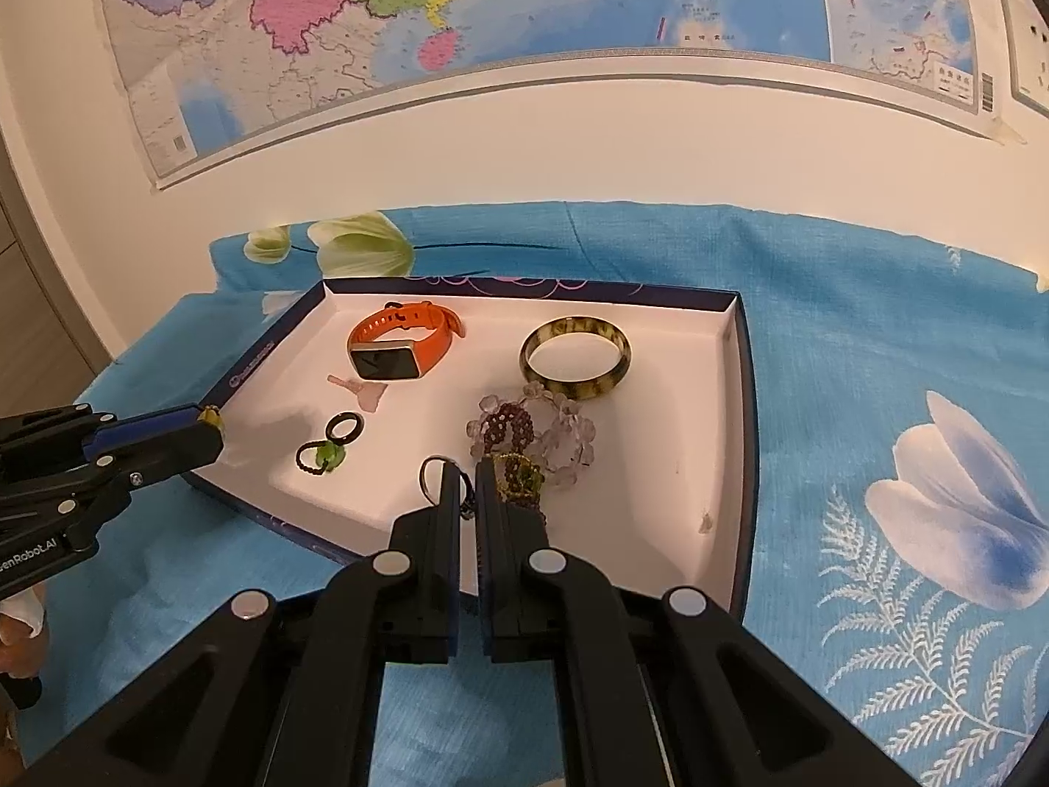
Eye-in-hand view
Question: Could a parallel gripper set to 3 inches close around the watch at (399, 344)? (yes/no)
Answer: Yes.

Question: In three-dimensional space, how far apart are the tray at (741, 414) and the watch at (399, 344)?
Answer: Just about 7.2 inches.

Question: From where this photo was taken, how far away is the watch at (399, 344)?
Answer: I'd estimate 10.1 inches.

